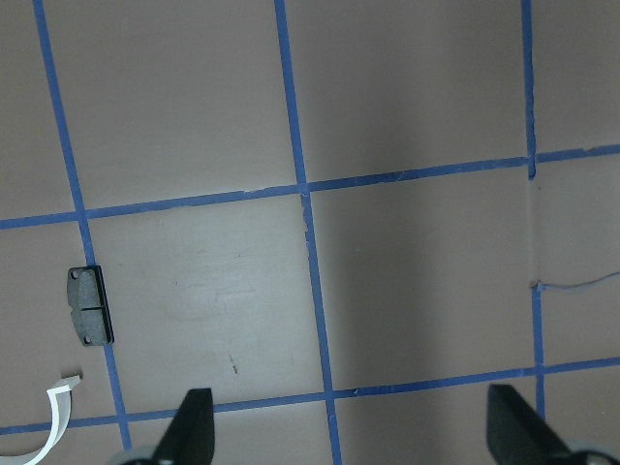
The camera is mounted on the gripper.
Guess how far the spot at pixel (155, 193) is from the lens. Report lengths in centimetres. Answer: 47.6 cm.
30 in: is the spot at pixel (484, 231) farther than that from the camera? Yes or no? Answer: No.
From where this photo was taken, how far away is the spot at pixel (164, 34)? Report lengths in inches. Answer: 17.7 in.
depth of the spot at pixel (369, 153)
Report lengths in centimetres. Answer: 47.0 cm.
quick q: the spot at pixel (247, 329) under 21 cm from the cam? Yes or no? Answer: No.
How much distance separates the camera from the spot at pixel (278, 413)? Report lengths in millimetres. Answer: 520 mm.
